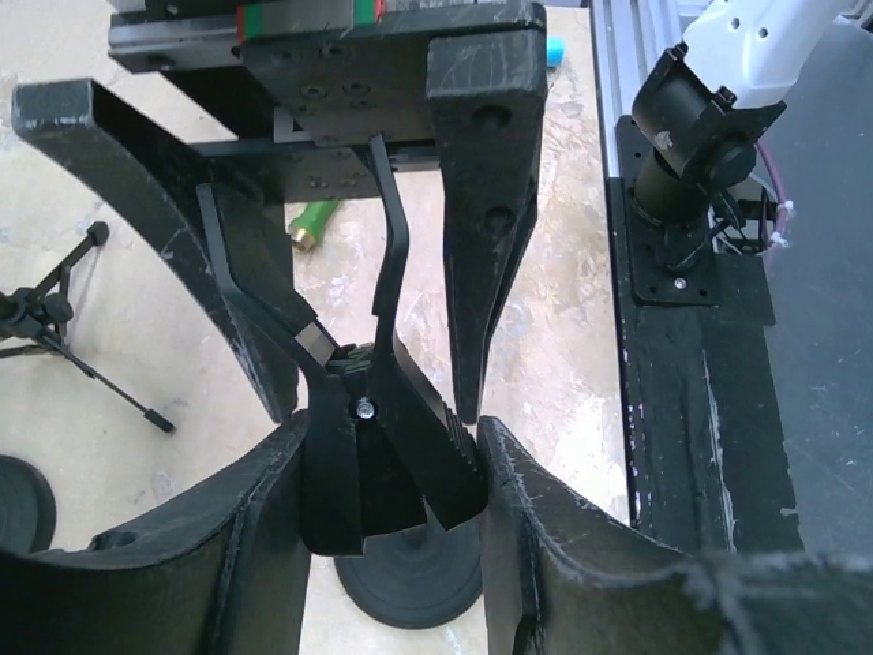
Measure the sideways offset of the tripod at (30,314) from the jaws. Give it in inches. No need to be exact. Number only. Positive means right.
-10
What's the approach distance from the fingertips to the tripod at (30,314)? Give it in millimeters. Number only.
192
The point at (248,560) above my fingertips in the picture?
no
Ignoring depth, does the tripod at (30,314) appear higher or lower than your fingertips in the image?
higher
